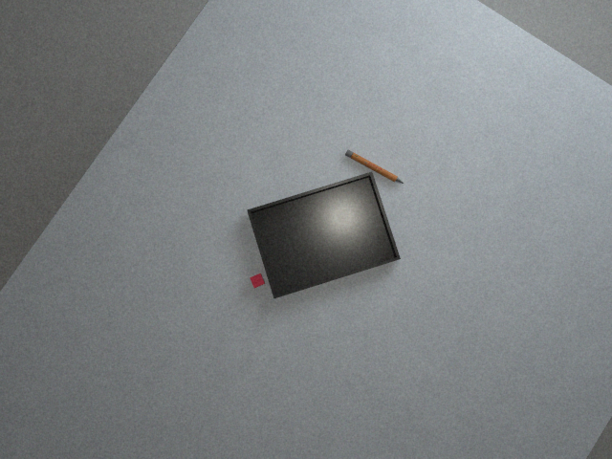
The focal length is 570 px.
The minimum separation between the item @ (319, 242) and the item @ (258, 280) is 0.4 in.
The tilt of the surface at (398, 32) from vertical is 90 deg.
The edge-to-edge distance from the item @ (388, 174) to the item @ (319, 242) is 0.3 in.
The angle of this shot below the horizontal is 85 deg.
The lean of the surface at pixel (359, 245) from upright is 90 deg.
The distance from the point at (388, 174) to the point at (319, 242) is 7.8 in.
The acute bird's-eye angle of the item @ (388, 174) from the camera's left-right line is 29 deg.
